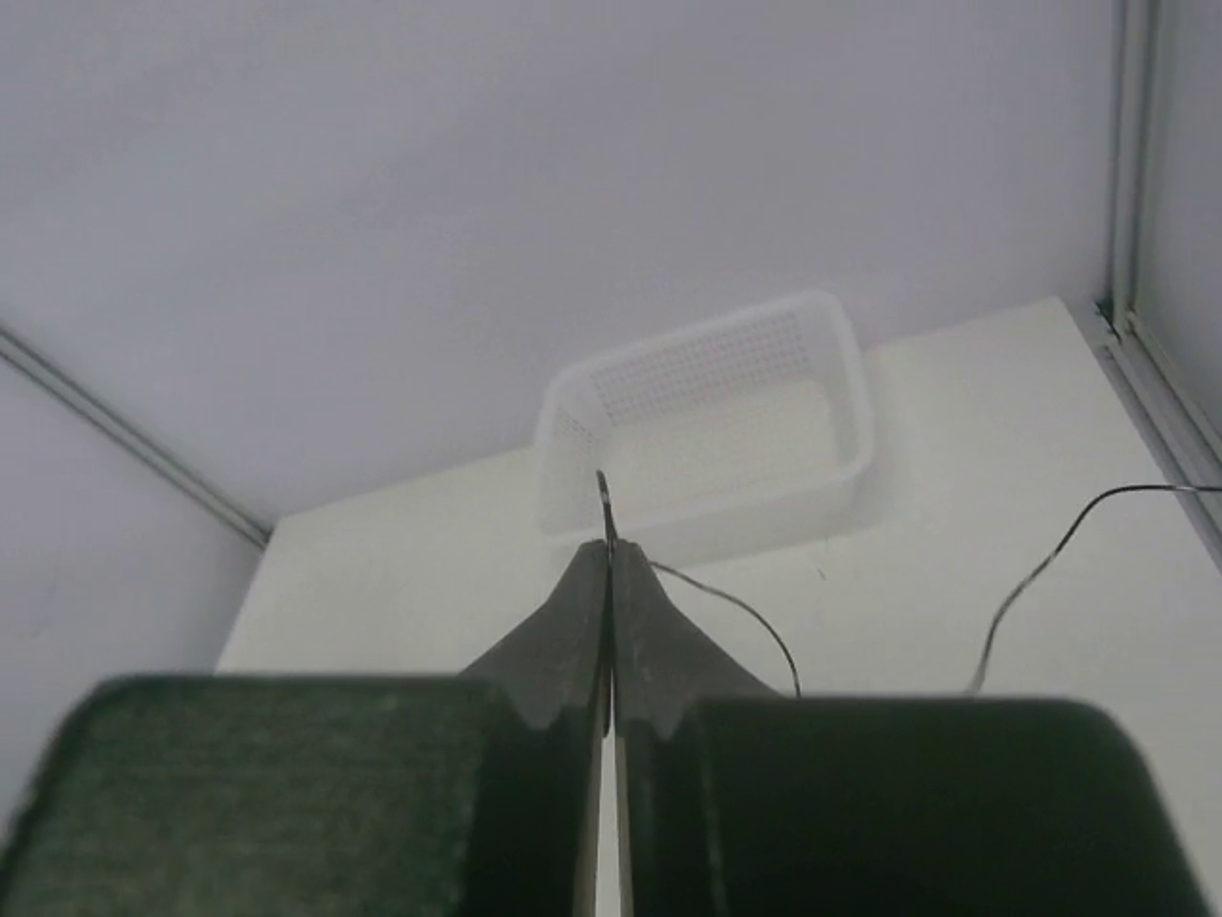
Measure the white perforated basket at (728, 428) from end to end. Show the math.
Actual size ≈ 35.3 cm
Opposite edges: (538, 489), (868, 399)
Size in pixels = sqrt((868 - 538)^2 + (489 - 399)^2) = 342 px
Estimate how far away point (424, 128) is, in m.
0.708
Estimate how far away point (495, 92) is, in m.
0.681
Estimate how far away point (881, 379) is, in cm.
85.6
